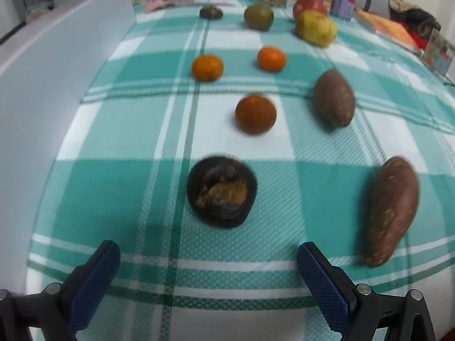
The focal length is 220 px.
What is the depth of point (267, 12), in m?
0.242
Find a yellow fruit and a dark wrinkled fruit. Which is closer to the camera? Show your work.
Yellow fruit: pixel (315, 28), depth ≈ 21.9 cm
Dark wrinkled fruit: pixel (220, 184), depth ≈ 11.5 cm
Depths: 11.5 < 21.9
Closer to the camera: dark wrinkled fruit
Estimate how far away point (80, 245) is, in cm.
12.5
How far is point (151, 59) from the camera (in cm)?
23.6
